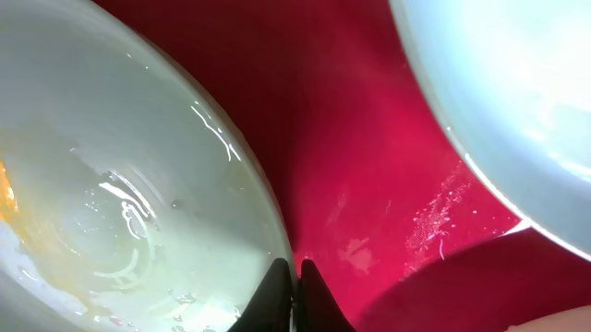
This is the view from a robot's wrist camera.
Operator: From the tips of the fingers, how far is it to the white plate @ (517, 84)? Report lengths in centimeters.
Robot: 8.0
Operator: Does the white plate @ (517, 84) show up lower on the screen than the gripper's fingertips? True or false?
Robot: false
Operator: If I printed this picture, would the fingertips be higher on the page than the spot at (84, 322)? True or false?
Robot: true
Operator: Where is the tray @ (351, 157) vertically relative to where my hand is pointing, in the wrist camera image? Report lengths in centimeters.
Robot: up: 3.6
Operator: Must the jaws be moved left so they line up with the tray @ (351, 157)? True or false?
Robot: false
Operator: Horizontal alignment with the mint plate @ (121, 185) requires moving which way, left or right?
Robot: left
